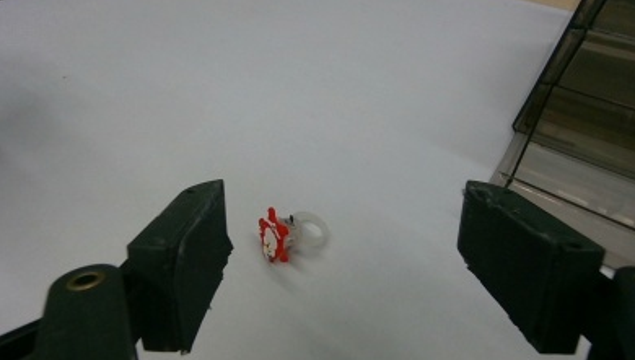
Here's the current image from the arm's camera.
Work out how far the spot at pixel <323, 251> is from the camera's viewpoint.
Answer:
The camera is 18.0 centimeters from the spot at pixel <323, 251>.
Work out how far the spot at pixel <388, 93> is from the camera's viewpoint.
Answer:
The camera is 26.3 centimeters from the spot at pixel <388, 93>.
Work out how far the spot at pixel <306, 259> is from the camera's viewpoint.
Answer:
The camera is 17.7 centimeters from the spot at pixel <306, 259>.
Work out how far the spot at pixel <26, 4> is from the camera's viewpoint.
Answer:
The camera is 37.0 centimeters from the spot at pixel <26, 4>.
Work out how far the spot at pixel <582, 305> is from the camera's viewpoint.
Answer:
The camera is 6.6 centimeters from the spot at pixel <582, 305>.
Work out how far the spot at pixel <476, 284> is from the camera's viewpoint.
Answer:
The camera is 16.9 centimeters from the spot at pixel <476, 284>.
